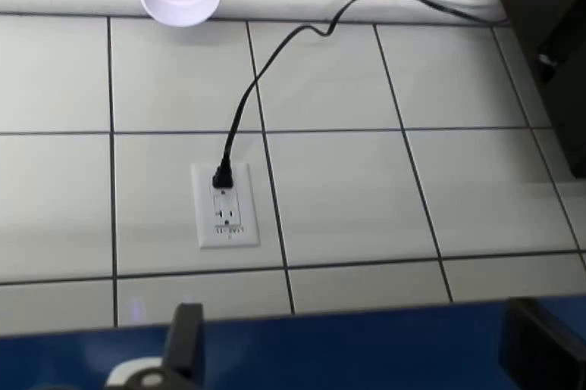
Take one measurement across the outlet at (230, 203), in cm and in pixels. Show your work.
True span ≈ 7.2 cm
Endpoints: (196, 207), (253, 201)
Span in pixels = √((253 - 196)² + (207 - 201)²) = 57 px
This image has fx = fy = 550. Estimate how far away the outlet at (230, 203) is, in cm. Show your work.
Distance from the camera = focal length × true span / span in pixels = 550 × 7.2 / 57 = 69.5 cm
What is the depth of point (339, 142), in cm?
75.7
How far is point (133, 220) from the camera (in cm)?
66.3
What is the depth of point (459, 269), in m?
0.699
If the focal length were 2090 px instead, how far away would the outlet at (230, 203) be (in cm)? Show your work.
Distance from the camera = focal length × true span / span in pixels = 2090 × 7.2 / 57 = 264.0 cm
